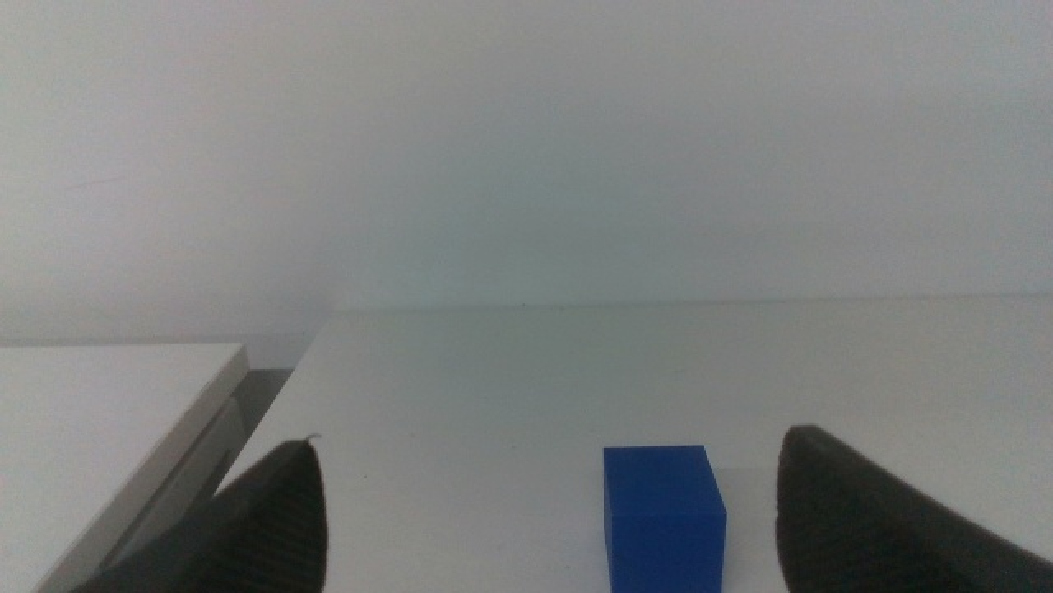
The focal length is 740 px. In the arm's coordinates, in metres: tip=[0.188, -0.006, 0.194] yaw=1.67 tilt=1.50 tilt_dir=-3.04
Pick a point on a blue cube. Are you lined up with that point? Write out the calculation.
Blue cube: pixel (662, 514)
Going straight down, the gripper lands: below the picture
Offset right in the picture ≈ 0.052 m
Offset up in the picture ≈ 0.152 m
Picture right, in the arm's axes = (cos(yaw), sin(yaw)) = (cos(1.67), sin(1.67)) = (-0.099, 0.995)
Picture up, in the arm's axes = (-sin(yaw), cos(yaw)) = (-0.995, -0.099)
Move = offset right × picture right + offset up × picture up = 0.052 × (-0.099, 0.995) + 0.152 × (-0.995, -0.099) = (-0.156, 0.037) m
New position = tip + move = (0.188, -0.006) + (-0.156, 0.037) = (0.032, 0.031) m
Length of the move = √((-0.156)² + 0.037²) = 0.160 m
Lined up (within 0.02 m)? 0.160 ≥ 0.02, so no
